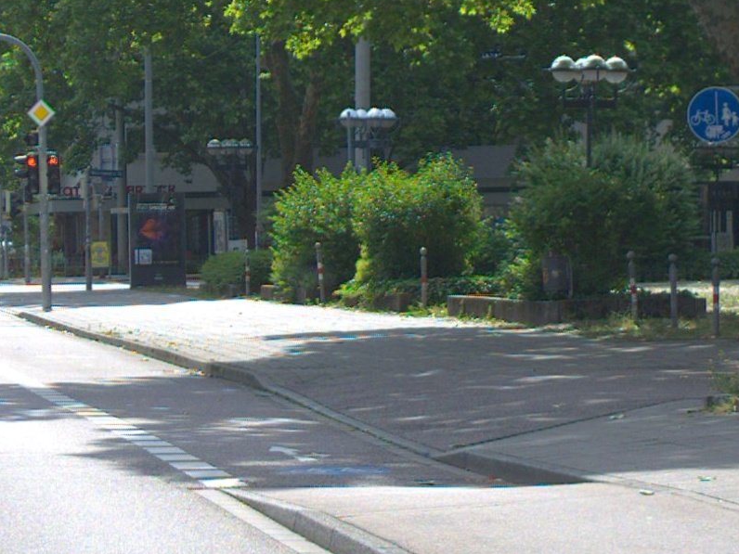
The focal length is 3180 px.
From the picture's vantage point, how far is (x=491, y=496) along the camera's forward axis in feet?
55.6

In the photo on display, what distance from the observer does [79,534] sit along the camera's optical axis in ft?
52.0

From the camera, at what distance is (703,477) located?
679 inches

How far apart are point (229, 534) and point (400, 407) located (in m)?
10.7

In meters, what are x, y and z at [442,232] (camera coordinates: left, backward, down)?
(-1.20, -52.69, -0.73)

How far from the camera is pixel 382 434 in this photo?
23738 millimetres

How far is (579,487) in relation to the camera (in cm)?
1798

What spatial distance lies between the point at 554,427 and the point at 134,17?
54.1 metres

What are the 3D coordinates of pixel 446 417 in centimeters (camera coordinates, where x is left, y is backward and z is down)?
(-60, -2489, 109)

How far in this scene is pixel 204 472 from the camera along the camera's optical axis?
1994cm

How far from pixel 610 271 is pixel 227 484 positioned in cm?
2445

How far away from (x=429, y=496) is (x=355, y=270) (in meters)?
39.5

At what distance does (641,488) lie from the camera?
16953 millimetres

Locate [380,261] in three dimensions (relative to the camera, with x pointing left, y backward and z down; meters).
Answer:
(-0.20, -59.23, -0.29)

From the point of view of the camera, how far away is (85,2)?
76275 millimetres

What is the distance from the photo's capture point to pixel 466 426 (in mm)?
24194

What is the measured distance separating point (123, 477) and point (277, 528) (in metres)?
3.25
